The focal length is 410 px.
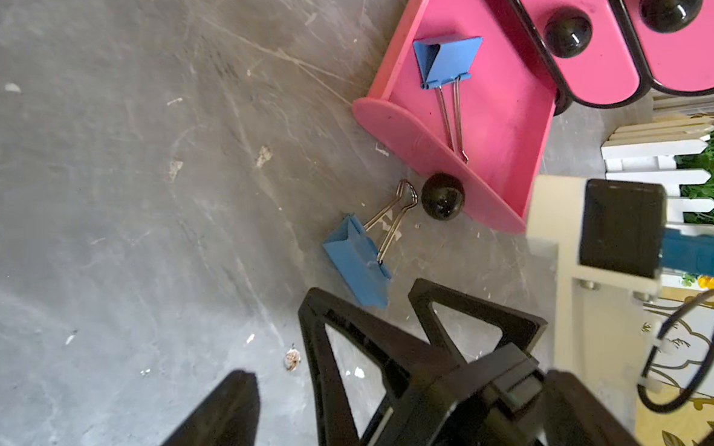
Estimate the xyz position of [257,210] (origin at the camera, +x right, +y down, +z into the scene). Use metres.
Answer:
(-0.051, -0.008, 0.217)

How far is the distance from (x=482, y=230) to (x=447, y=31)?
0.525 ft

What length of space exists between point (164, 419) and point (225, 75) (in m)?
0.149

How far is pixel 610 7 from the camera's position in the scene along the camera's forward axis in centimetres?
23.1

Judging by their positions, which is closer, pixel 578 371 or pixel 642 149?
pixel 578 371

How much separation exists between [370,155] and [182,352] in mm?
144

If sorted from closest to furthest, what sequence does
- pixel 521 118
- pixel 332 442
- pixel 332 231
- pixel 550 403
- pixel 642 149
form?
pixel 550 403 < pixel 332 442 < pixel 332 231 < pixel 521 118 < pixel 642 149

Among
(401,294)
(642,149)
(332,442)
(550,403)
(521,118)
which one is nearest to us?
(550,403)

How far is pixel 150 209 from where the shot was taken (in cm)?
18.7

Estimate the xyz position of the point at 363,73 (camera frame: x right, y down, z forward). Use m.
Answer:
(0.005, -0.093, 0.257)

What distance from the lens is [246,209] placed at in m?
0.214

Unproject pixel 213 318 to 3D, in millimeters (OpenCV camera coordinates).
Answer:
(-67, 40, 207)

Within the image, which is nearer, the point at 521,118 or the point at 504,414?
the point at 504,414

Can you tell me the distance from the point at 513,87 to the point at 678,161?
298 millimetres

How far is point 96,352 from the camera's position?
7.06 inches

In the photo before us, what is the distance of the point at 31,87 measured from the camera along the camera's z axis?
158mm

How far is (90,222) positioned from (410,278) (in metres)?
0.191

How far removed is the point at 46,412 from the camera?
171 millimetres

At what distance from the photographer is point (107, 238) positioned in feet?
0.584

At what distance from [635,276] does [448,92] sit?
0.196 m

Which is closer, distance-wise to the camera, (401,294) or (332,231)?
(332,231)

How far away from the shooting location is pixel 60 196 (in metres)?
0.167

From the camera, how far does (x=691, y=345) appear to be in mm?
635
